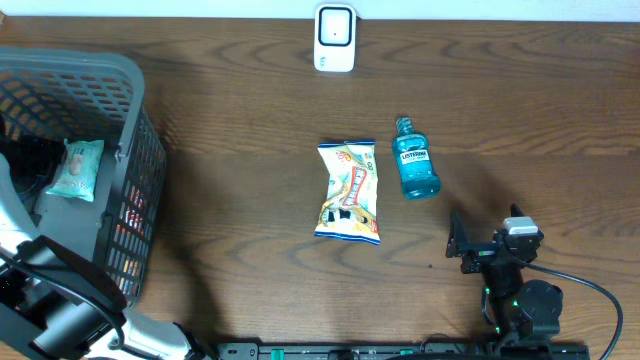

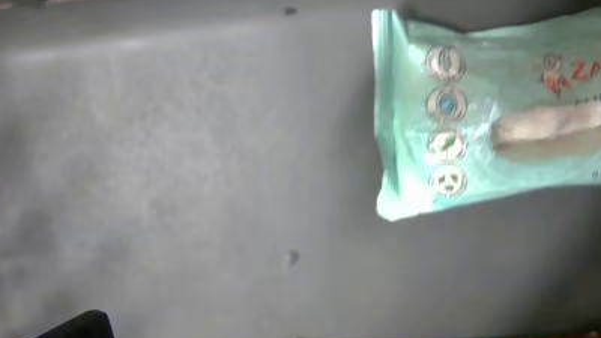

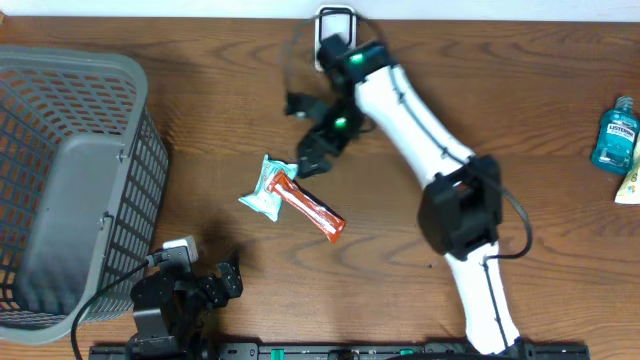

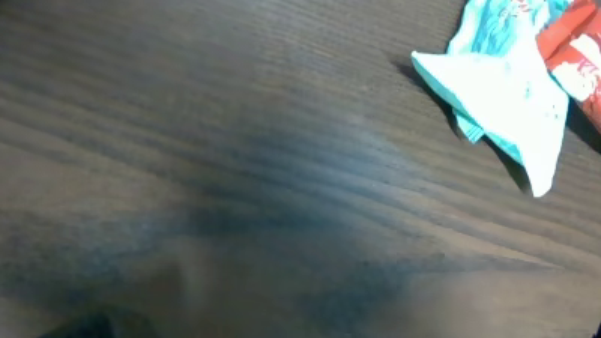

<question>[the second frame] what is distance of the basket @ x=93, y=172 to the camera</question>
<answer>214 millimetres</answer>
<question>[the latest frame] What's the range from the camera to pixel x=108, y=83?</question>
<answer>195 millimetres</answer>
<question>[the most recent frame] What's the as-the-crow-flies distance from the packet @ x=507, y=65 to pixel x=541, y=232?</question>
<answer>78 millimetres</answer>
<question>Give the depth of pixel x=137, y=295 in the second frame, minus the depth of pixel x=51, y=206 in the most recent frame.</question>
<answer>54 millimetres</answer>
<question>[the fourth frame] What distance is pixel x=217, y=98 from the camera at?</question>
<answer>203 millimetres</answer>
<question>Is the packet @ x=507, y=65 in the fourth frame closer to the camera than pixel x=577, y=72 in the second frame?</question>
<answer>No</answer>
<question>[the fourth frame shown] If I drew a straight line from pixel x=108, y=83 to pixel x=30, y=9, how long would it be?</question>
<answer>42 millimetres</answer>
